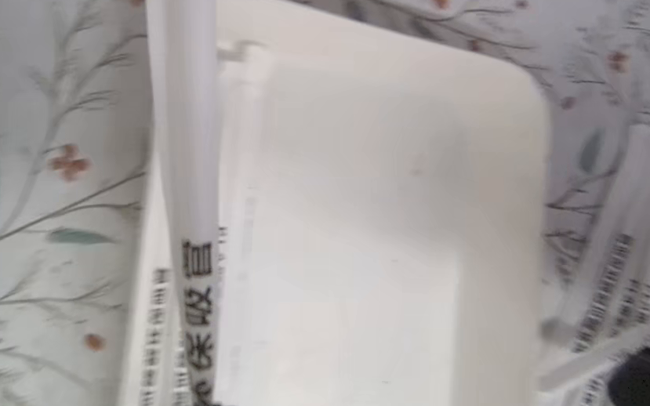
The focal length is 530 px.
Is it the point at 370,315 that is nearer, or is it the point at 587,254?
the point at 370,315

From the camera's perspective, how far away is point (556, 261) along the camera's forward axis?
1.081 ft

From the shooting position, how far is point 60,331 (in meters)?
0.196

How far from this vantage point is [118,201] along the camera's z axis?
0.676 feet

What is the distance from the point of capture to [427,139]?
272 millimetres

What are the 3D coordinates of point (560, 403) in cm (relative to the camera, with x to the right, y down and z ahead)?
(11.6, 9.4, 31.3)

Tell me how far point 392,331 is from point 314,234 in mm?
60

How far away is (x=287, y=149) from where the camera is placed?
23.3 centimetres

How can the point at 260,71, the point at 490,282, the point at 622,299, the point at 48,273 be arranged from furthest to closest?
1. the point at 622,299
2. the point at 490,282
3. the point at 260,71
4. the point at 48,273

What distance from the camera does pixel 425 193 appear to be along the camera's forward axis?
270 millimetres

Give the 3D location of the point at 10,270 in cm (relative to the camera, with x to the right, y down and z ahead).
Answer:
(-12.0, 2.4, 18.6)

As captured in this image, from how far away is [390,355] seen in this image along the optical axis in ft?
0.860

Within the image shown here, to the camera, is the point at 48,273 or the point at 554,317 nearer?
the point at 48,273

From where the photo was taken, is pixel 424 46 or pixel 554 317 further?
pixel 554 317

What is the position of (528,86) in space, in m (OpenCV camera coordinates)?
(0.091, -0.052, 0.263)

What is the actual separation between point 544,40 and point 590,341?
6.30 inches

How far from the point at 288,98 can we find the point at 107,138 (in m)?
0.081

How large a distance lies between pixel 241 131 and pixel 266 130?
0.012 m

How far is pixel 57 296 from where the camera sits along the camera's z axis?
195 millimetres

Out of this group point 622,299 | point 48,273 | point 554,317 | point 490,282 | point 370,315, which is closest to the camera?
point 48,273

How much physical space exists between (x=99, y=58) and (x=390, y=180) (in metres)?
0.142

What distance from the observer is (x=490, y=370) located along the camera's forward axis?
0.916 ft

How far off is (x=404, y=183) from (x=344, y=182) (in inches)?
1.32
